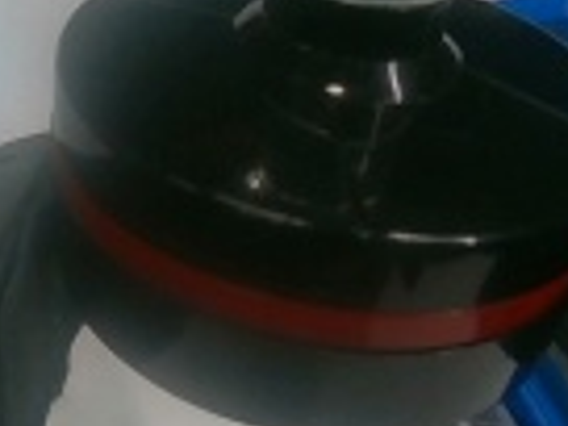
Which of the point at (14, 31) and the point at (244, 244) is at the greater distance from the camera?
point at (14, 31)

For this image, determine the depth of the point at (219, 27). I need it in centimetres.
8.6

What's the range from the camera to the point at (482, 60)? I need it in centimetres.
8.7

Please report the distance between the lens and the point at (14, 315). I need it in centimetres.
7.5

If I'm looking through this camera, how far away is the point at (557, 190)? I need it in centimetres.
7.6

